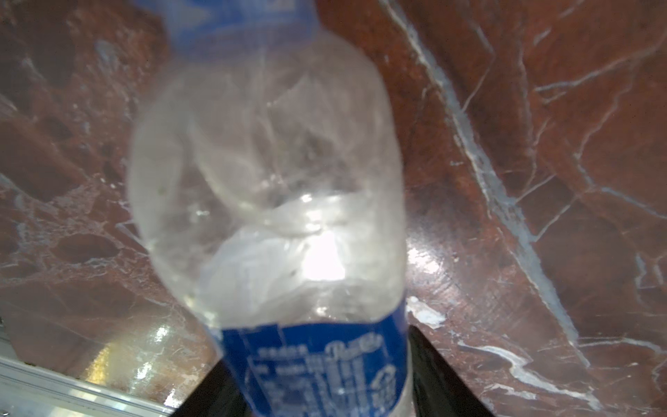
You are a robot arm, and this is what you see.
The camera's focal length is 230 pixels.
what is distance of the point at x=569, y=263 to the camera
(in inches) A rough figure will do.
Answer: Approx. 4 inches
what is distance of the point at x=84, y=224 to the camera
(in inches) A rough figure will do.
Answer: Approx. 4 inches
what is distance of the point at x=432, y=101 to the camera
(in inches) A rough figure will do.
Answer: Approx. 3 inches
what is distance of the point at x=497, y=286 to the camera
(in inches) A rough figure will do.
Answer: Approx. 4 inches
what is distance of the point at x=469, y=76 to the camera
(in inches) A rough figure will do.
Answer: Approx. 3 inches
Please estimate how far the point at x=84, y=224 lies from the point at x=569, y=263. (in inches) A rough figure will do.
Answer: Approx. 9 inches
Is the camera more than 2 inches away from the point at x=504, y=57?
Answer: Yes
